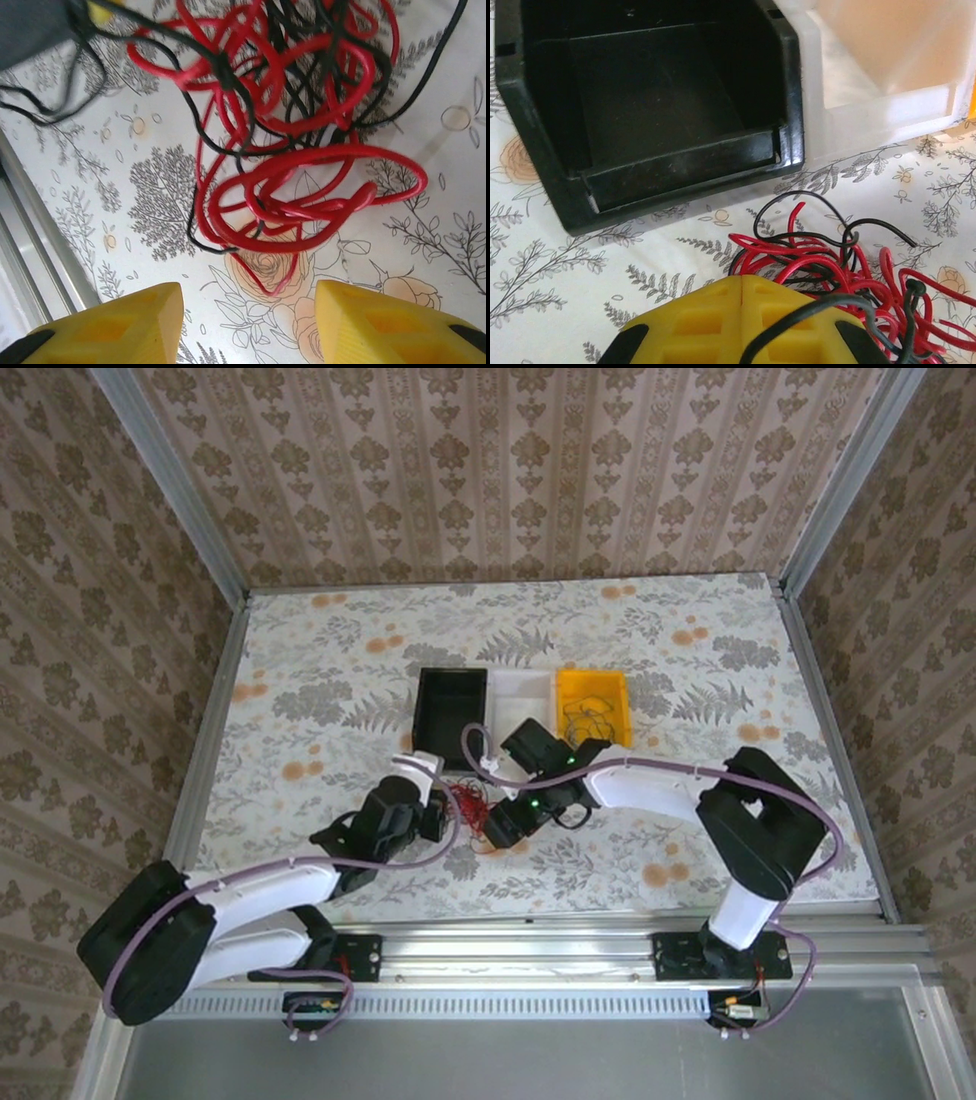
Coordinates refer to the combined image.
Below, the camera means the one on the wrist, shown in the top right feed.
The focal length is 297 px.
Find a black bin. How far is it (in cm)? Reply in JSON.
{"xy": [665, 113], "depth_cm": 19.8}
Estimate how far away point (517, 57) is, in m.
0.108
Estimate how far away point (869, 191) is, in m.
0.190
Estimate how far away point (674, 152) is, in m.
0.135
